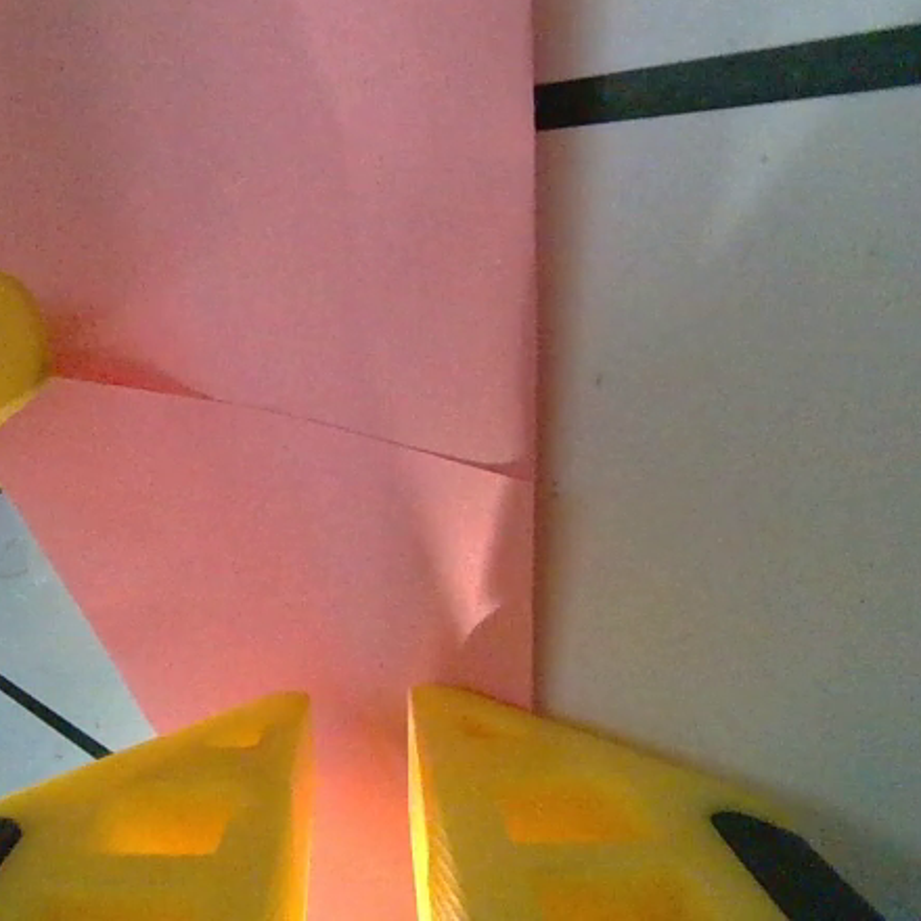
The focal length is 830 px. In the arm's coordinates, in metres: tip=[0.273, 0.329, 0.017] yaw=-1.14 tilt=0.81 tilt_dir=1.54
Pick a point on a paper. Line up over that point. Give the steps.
Paper: at (245, 553)
Going straight down, the gripper lands at: (384, 718)
Gap right in the picture: about -0.022 m
Gap up in the picture: about 0.015 m
Picture right, in the arm's axes = (cos(yaw), sin(yaw)) = (cos(-1.14), sin(-1.14)) = (0.418, -0.909)
Picture up, in the arm's axes = (-sin(yaw), cos(yaw)) = (0.909, 0.418)
Move = gap right * picture right + gap up * picture up = -0.022 * (0.418, -0.909) + 0.015 * (0.909, 0.418) = (0.004, 0.026) m
Goal = tip + move = (0.273, 0.329) + (0.004, 0.026) = (0.277, 0.355) m
Length of the move = sqrt(0.004^2 + 0.026^2) = 0.026 m
Lined up before the move (within 0.02 m)? 0.026 >= 0.02, so no
